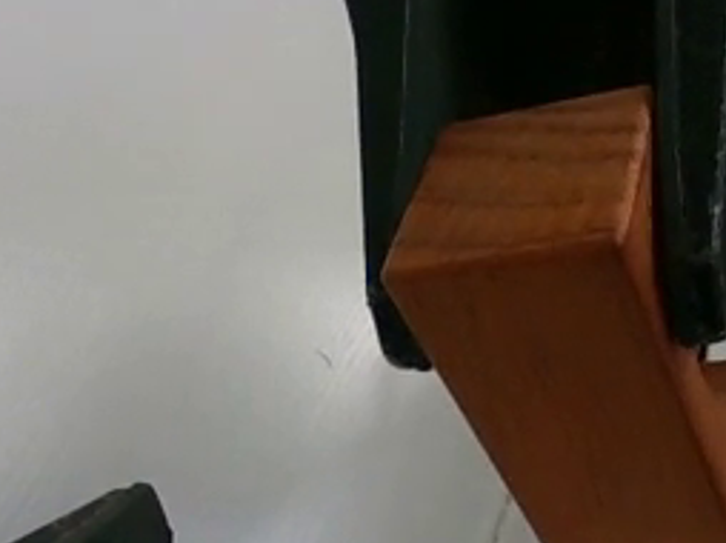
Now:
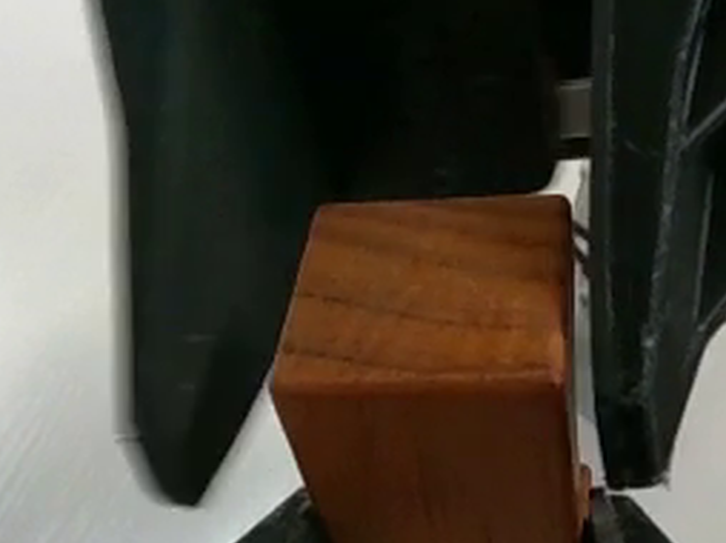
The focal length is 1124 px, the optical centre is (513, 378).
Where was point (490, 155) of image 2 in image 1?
moved
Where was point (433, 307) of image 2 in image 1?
moved
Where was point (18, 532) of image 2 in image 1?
hidden
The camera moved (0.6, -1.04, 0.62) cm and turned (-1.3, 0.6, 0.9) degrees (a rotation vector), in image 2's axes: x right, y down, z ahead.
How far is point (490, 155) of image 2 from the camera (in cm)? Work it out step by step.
In image 1: it moved, so can't triangulate
Depth by eye: about 18.6 cm
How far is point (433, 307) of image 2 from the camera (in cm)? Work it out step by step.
In image 1: it moved, so can't triangulate
Depth by eye: about 12.0 cm
